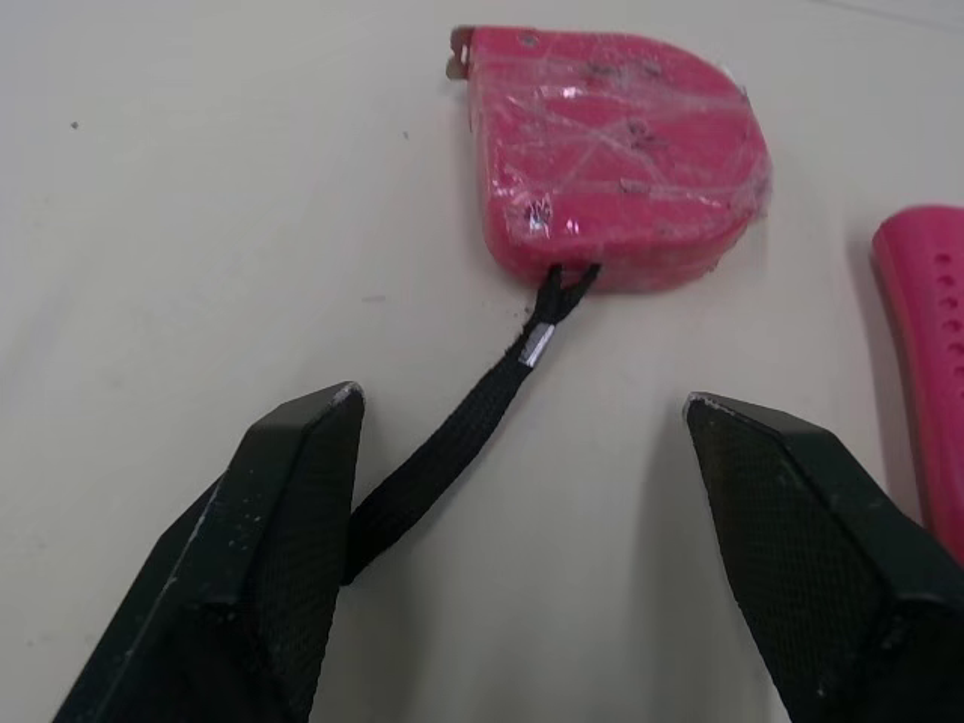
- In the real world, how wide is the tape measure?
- about 5.6 cm
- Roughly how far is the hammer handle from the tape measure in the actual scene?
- about 6.4 cm
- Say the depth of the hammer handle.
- about 10.2 cm
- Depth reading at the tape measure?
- about 10.8 cm
